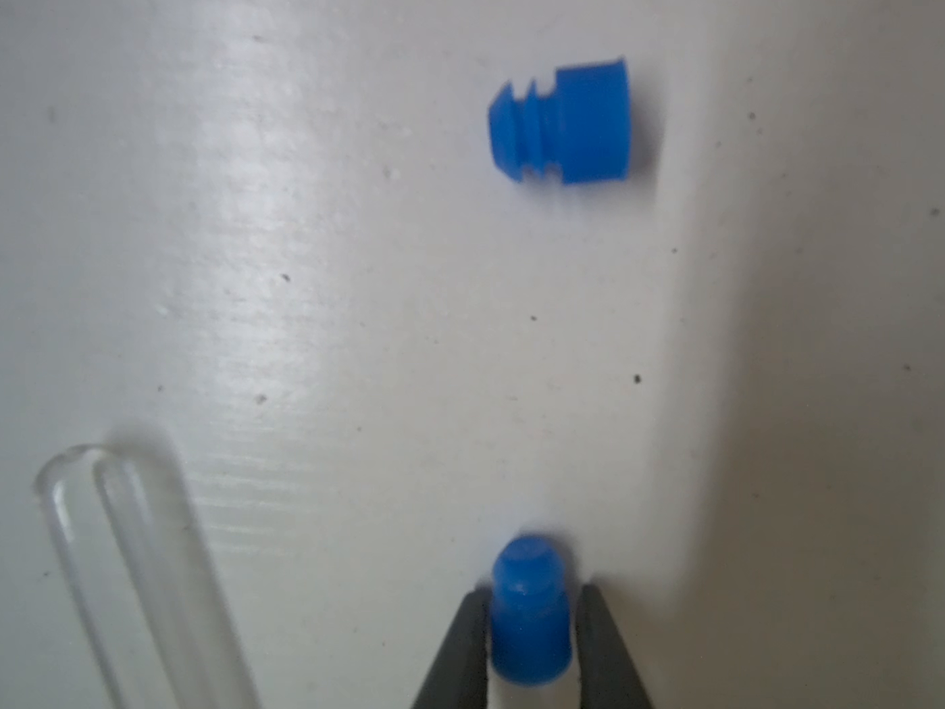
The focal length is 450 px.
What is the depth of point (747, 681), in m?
0.111
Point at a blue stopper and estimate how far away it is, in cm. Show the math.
Pixel: (568, 127)
Opposite edges: (490, 130), (630, 118)
Span in the image = sqrt((630 - 490)**2 + (130 - 118)**2) = 141 px
Physical span ~ 2.1 cm
Depth = focal length * physical span / span in the image = 450 * 2.1 / 141 = 6.7 cm
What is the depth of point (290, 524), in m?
0.094
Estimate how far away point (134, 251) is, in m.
0.079
